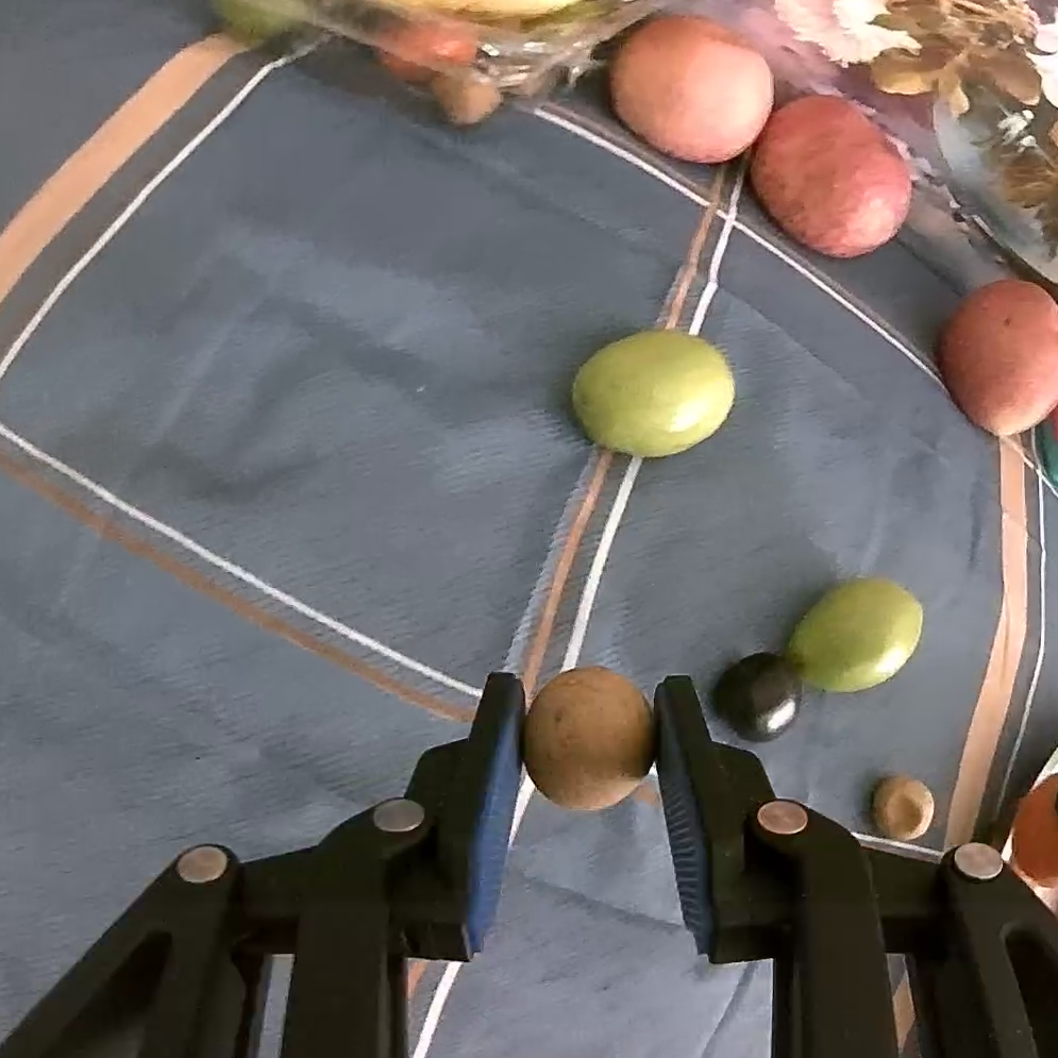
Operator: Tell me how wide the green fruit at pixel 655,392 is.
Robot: 50 mm.
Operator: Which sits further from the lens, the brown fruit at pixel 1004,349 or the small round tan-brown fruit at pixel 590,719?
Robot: The brown fruit.
